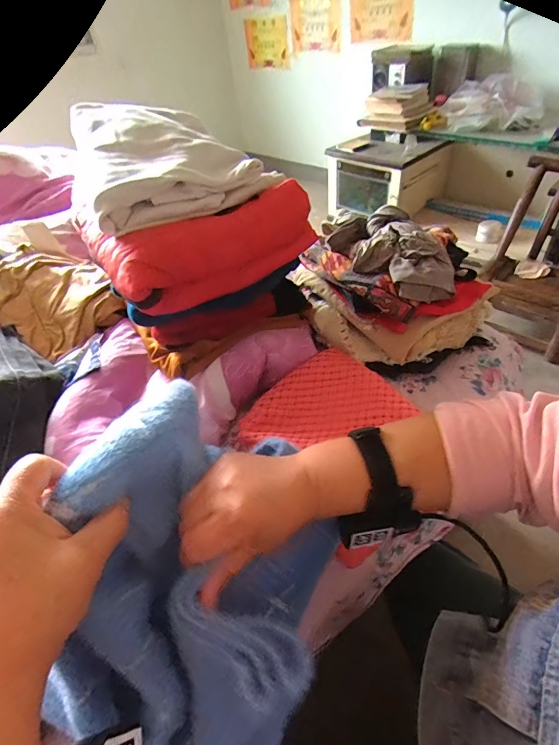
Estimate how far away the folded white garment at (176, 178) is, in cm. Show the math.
Opposite edges: (74, 177), (283, 177)
True span ≈ 25.0 cm
Span in the image = 283 − 74 = 209 px
Focal length ≈ 390 px
Distance = focal length × true span ÷ span in the image = 390 × 25.0 ÷ 209 = 46.7 cm
